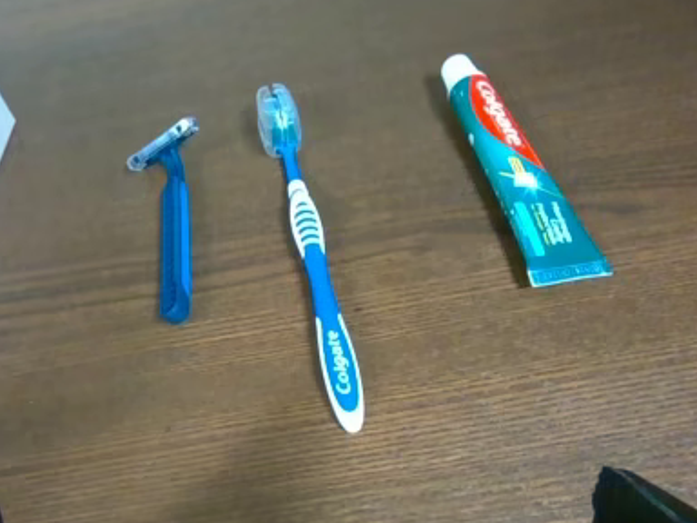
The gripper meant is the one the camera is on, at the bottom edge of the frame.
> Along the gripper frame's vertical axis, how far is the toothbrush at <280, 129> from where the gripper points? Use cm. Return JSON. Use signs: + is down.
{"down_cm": -2.0}
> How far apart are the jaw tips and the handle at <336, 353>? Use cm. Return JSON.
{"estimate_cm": 13.8}
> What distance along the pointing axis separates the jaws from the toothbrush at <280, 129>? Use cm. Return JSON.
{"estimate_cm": 23.9}
